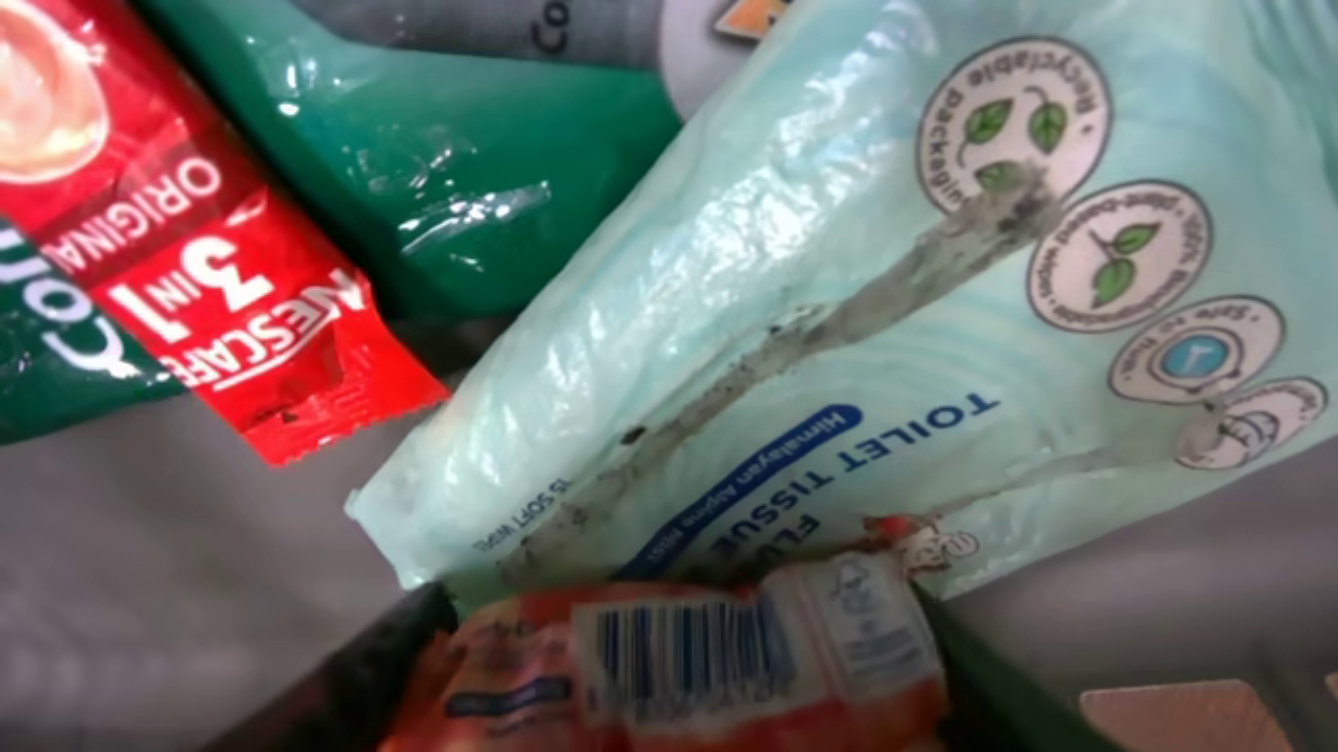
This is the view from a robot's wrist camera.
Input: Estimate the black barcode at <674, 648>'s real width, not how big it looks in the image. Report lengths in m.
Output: 0.012m
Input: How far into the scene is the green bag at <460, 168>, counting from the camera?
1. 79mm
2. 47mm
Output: 1
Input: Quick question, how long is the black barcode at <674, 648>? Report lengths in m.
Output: 0.020m
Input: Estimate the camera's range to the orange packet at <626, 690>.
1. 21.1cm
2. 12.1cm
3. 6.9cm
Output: 3
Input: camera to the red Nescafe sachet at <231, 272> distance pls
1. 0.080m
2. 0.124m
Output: 1
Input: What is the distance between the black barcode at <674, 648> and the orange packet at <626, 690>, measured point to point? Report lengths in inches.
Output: 0.3in
